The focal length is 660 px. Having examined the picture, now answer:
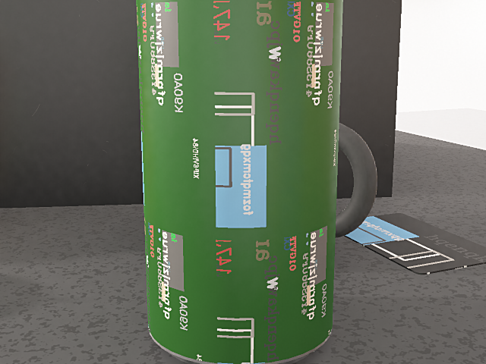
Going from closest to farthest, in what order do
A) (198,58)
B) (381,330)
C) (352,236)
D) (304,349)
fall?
1. (198,58)
2. (304,349)
3. (381,330)
4. (352,236)

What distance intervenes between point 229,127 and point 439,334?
0.114 meters

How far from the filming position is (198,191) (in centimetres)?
19.5

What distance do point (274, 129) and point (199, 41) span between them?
3.3cm

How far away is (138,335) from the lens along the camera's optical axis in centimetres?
23.6

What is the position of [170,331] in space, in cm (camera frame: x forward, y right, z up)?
(21.2, -2.3, -4.9)

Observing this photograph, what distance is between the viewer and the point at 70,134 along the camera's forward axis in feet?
1.305

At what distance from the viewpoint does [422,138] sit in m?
0.659

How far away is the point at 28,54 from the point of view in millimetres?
385

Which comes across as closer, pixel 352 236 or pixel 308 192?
pixel 308 192

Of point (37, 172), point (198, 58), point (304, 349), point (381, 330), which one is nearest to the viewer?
point (198, 58)

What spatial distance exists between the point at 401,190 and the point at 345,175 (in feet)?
0.161

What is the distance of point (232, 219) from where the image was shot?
0.194m

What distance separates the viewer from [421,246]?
330 mm

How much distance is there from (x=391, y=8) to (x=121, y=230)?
0.210m

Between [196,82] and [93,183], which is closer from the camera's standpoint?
[196,82]

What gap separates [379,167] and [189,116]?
0.255m

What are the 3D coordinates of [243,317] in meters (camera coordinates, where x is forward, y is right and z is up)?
(0.202, 0.000, -0.042)

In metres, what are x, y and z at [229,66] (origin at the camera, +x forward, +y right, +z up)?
(0.184, -0.004, 0.033)

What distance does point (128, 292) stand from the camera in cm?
27.5

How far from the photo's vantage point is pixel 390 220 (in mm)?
374

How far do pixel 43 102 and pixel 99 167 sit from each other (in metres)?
0.051
